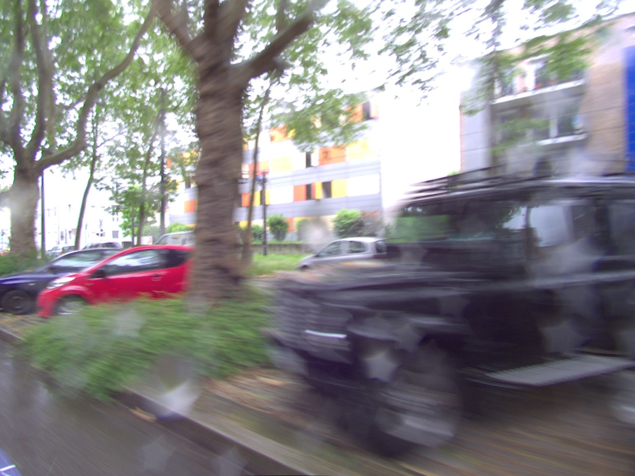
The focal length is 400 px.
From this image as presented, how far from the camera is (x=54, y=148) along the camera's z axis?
12.0 m

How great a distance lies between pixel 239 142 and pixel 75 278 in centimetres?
410

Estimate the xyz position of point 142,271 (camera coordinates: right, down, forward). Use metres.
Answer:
(-3.39, 0.63, 7.42)

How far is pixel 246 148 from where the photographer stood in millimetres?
5781

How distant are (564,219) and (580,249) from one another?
279mm

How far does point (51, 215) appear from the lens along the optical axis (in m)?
60.4

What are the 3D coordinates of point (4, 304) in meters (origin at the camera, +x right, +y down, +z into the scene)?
(-6.95, 1.44, 8.30)

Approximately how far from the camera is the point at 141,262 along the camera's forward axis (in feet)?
24.7

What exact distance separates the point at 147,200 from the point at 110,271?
1795 centimetres

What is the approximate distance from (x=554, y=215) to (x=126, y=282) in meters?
6.86

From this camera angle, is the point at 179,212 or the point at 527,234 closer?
the point at 527,234

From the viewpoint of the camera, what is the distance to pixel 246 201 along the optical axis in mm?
38703

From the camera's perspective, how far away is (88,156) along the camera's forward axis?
31.9 metres

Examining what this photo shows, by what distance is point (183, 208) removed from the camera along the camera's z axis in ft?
150

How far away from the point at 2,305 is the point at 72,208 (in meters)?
56.2

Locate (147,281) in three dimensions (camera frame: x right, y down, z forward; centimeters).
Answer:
(-330, 81, 744)

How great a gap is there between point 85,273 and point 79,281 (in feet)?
0.57

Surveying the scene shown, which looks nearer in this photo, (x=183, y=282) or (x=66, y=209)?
(x=183, y=282)

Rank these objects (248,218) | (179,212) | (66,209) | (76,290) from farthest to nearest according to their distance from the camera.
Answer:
1. (66,209)
2. (179,212)
3. (248,218)
4. (76,290)

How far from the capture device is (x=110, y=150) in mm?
30082

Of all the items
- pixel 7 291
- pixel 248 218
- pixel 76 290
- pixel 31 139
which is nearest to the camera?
pixel 76 290

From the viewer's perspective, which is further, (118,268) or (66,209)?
(66,209)

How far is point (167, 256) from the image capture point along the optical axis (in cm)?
768
